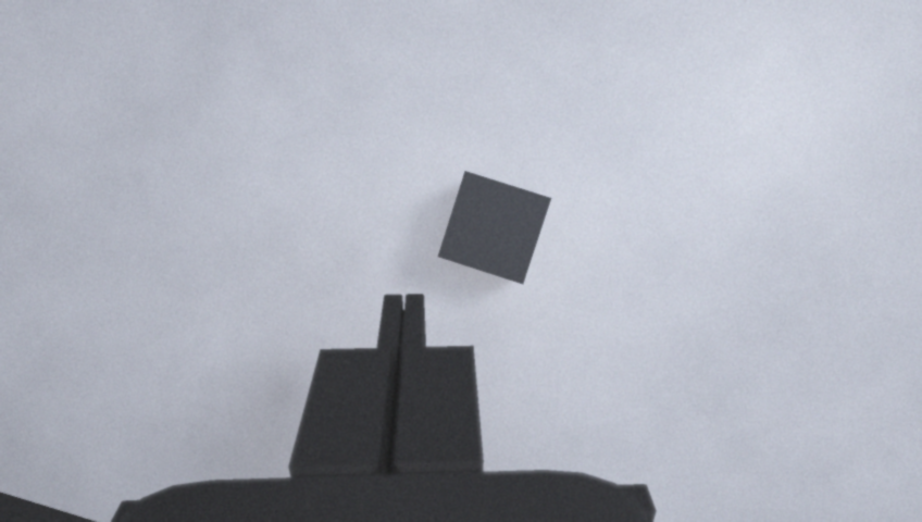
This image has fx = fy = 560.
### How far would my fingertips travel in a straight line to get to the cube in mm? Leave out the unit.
51

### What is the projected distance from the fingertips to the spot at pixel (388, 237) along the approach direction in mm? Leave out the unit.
72

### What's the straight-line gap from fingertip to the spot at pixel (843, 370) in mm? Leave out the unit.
166

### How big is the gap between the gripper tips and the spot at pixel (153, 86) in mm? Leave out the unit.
154

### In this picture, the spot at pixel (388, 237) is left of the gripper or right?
left

